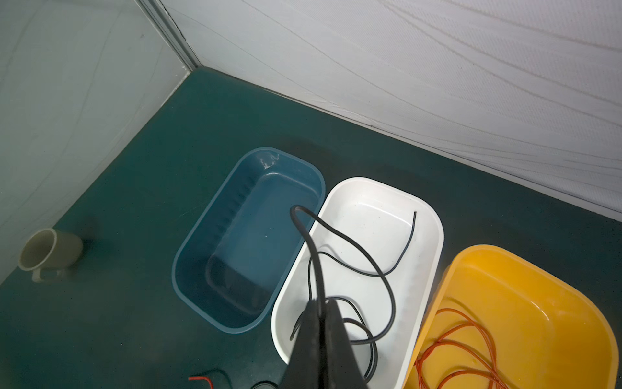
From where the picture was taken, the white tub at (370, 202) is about thirty-six centimetres away.
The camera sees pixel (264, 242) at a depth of thirty-eight centimetres.
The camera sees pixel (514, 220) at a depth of thirty-four centimetres.
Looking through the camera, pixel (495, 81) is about twenty-eight centimetres away.
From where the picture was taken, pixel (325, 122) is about forty-seven centimetres away.
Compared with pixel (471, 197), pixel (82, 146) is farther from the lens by eleven centimetres.
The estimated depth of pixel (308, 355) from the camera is six centimetres.
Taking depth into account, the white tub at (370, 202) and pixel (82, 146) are sixty-two centimetres apart.
